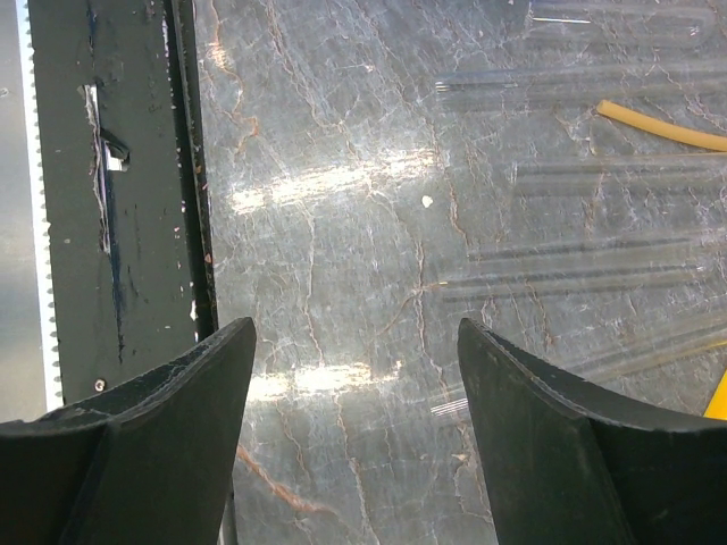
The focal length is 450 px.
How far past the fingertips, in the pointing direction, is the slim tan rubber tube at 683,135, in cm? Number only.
14.1
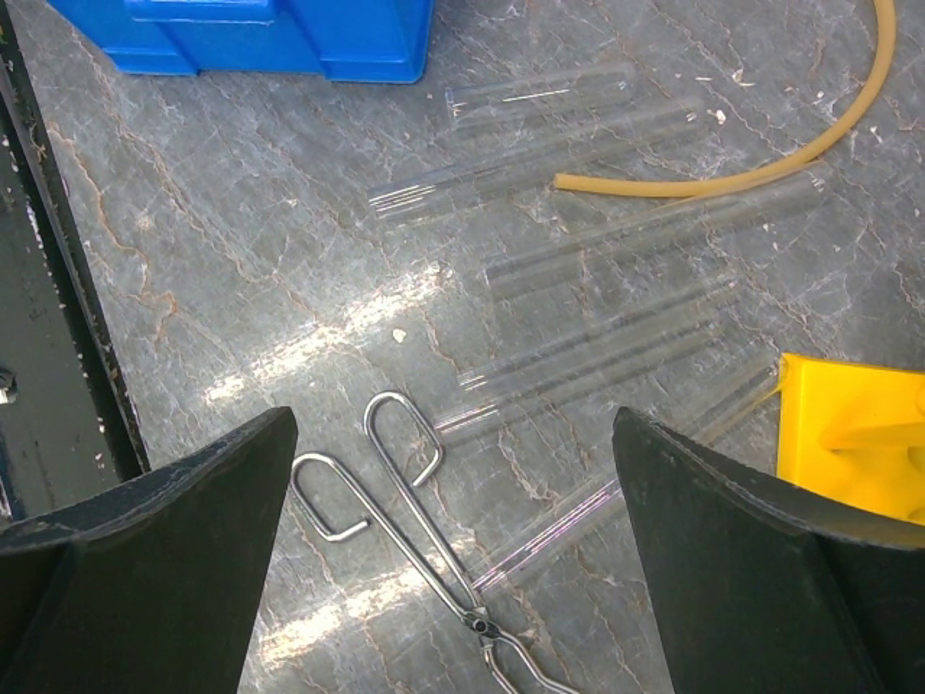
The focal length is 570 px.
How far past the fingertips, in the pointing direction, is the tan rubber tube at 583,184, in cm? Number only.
17.4
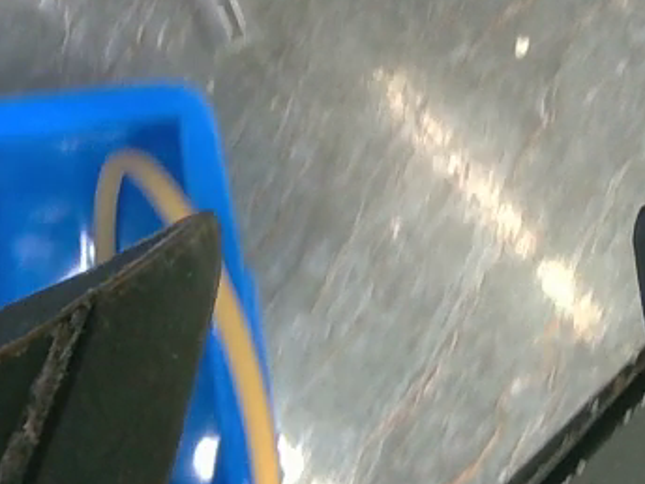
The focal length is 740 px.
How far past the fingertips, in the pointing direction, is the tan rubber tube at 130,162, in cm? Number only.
5.7
